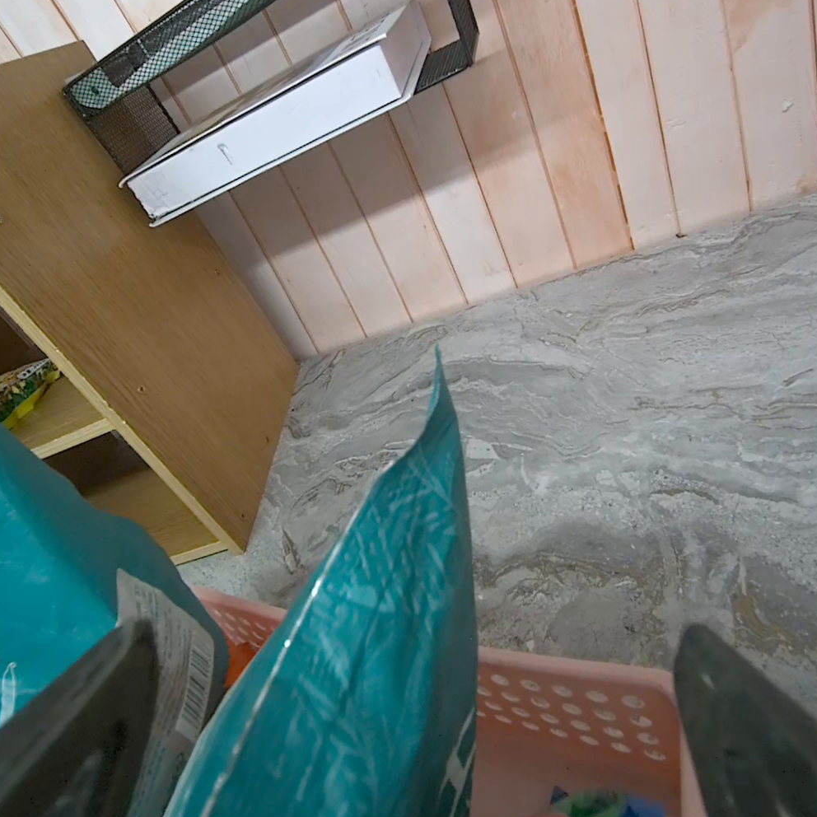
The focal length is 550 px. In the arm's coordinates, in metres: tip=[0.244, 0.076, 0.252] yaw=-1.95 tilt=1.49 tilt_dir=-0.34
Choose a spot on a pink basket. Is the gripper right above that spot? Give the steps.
Pink basket: pixel (580, 724)
Where the gripper would land: below the picture
Offset right in the picture ~ -0.013 m
Offset up in the picture ~ 0.080 m
Picture right, in the arm's axes = (cos(yaw), sin(yaw)) = (cos(-1.95), sin(-1.95)) = (-0.370, -0.929)
Picture up, in the arm's axes = (-sin(yaw), cos(yaw)) = (0.929, -0.370)
Move = offset right * picture right + offset up * picture up = -0.013 * (-0.370, -0.929) + 0.080 * (0.929, -0.370) = (0.079, -0.018) m
New position = tip + move = (0.244, 0.076) + (0.079, -0.018) = (0.323, 0.058) m
Distance to move = sqrt(0.079**2 + (-0.018)**2) = 0.081 m
Lined up (within 0.02 m)? 0.081 >= 0.02, so no
